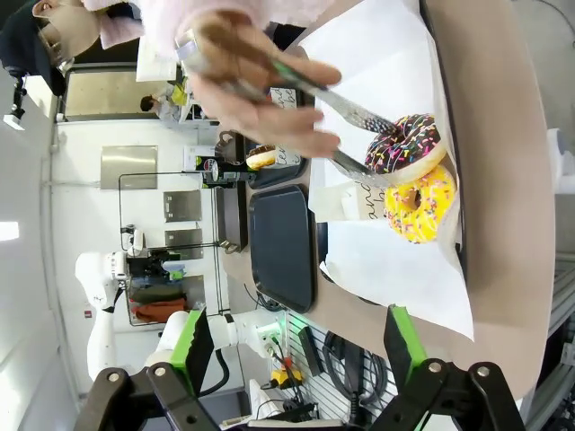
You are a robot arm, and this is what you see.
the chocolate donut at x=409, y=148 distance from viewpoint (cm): 30.6
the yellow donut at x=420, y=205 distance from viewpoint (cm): 32.4
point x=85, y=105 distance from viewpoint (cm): 348.7
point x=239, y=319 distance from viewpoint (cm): 111.9
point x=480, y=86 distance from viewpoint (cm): 27.7
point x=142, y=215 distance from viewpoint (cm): 393.6
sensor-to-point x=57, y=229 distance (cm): 347.9
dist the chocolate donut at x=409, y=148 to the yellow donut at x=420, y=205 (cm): 6.2
